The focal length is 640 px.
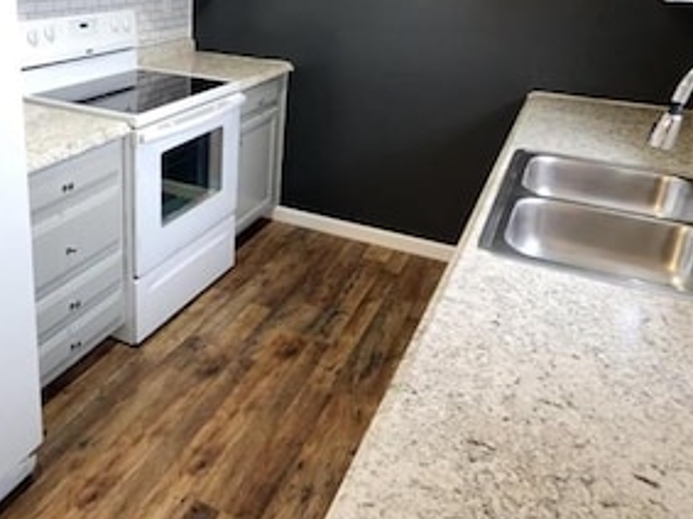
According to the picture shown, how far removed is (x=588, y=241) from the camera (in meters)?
1.78

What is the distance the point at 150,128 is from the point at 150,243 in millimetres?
453

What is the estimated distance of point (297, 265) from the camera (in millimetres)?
3260

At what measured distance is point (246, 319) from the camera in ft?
9.13

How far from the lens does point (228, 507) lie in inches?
76.6

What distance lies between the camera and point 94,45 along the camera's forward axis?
255 cm

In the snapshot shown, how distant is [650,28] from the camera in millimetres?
2777

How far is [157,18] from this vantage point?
3048 mm

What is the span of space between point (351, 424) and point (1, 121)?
152cm

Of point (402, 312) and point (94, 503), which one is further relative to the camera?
point (402, 312)

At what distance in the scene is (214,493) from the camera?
1.98 m

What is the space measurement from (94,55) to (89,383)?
1375 mm

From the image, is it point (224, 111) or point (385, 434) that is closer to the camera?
point (385, 434)

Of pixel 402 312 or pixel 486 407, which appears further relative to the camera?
pixel 402 312

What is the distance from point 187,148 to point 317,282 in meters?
0.93

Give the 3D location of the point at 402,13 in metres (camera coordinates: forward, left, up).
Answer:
(3.03, -0.26, 1.20)

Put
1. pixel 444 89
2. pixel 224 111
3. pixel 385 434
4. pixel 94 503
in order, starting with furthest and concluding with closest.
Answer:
pixel 444 89
pixel 224 111
pixel 94 503
pixel 385 434

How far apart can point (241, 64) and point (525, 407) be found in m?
2.54

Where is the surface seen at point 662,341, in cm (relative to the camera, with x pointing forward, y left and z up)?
(121, -49, -11)

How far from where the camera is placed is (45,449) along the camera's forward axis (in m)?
2.00

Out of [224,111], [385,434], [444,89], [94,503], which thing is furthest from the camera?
[444,89]

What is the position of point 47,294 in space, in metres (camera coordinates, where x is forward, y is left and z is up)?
(1.93, 0.95, -0.11)

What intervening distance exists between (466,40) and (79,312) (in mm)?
2085
